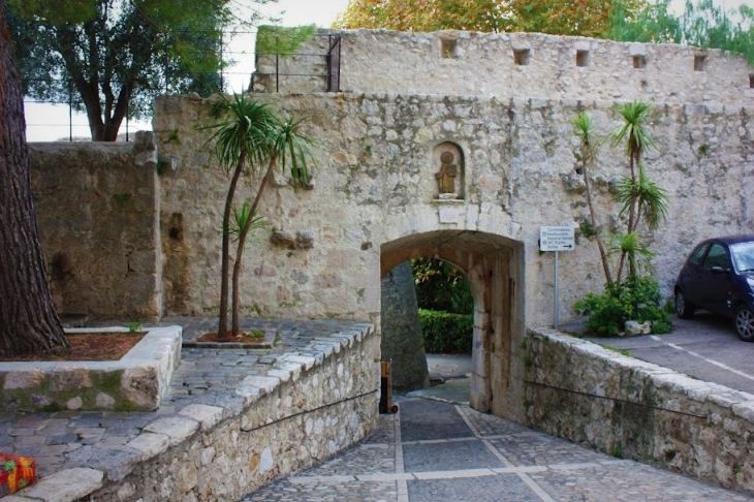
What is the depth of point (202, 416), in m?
4.984
